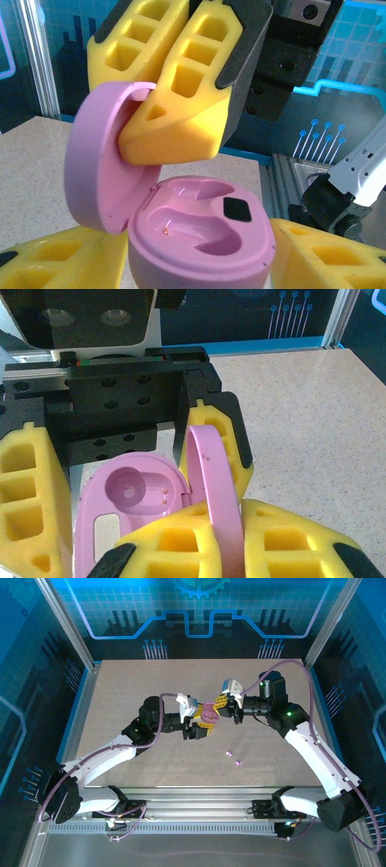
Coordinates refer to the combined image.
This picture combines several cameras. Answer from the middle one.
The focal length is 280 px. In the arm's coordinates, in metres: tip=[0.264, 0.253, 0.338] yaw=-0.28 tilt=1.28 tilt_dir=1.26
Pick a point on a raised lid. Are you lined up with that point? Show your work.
Raised lid: pixel (214, 472)
Where the gripper would land if lowered vertically: (233, 513)
Offset right in the picture ≈ -0.008 m
Offset up in the picture ≈ 0.001 m
Picture right, in the arm's axes = (cos(yaw), sin(yaw)) = (cos(-0.28), sin(-0.28)) = (0.961, -0.276)
Picture up, in the arm's axes = (-sin(yaw), cos(yaw)) = (0.276, 0.961)
Move = offset right × picture right + offset up × picture up = -0.008 × (0.961, -0.276) + 0.001 × (0.276, 0.961) = (-0.007, 0.003) m
Target = tip + move = (0.264, 0.253) + (-0.007, 0.003) = (0.257, 0.256) m
Length of the move = √((-0.007)² + 0.003²) = 0.008 m
Lined up (within 0.02 m)? 0.008 < 0.02, so yes
